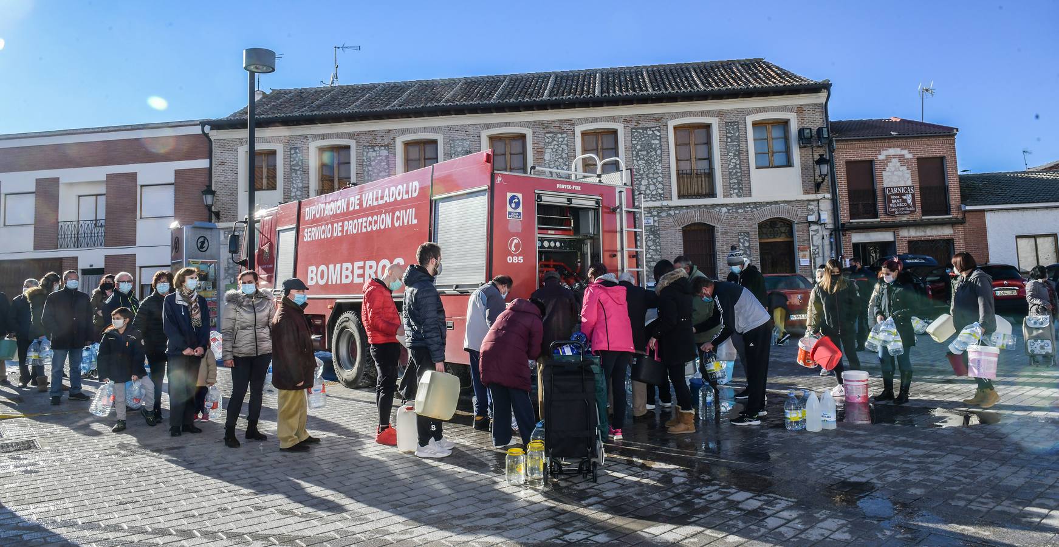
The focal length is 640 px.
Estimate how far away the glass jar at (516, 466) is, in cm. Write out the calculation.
Edge pixels: (515, 447), (515, 485)
Real size ≈ 29.2 cm
Size in pixels = 485 - 447 = 38 px
Distance from the camera = focal length × real size / size in pixels = 640 × 29.2 / 38 = 491.8 cm
